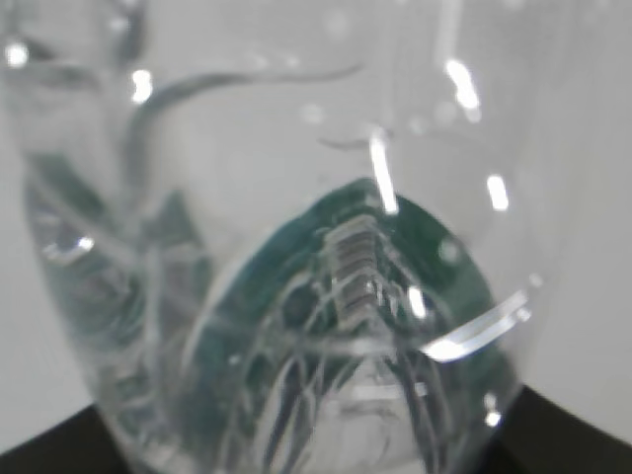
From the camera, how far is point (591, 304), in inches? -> Roughly 11.5 inches
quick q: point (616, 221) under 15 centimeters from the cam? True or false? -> False
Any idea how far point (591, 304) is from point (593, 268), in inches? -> Roughly 0.9 inches
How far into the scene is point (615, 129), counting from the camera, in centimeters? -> Roughly 30.0 centimeters
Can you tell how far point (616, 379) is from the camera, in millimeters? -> Roughly 278 millimeters
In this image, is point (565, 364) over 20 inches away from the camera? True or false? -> False
